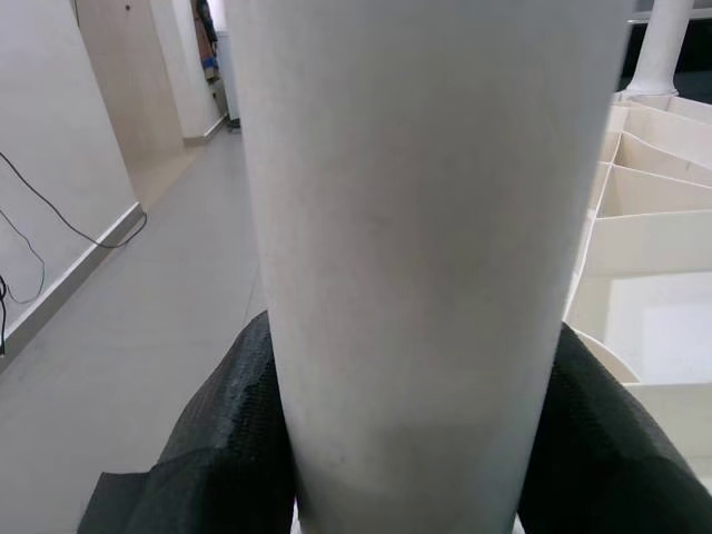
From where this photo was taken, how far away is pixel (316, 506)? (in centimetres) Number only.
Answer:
6.6
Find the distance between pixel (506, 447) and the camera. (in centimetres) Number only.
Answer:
6.0
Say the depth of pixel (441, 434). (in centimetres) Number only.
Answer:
5.6
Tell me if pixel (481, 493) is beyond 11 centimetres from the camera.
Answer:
no
